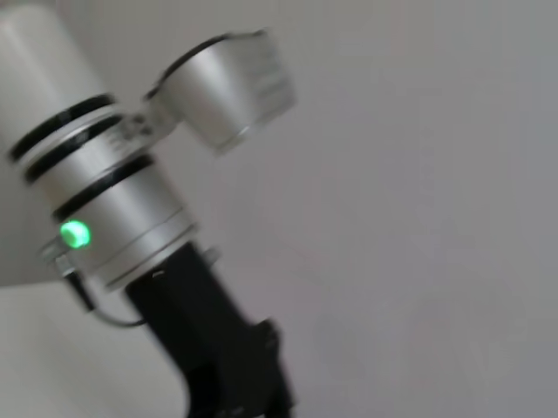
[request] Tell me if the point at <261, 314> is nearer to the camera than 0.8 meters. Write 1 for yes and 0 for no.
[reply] 1
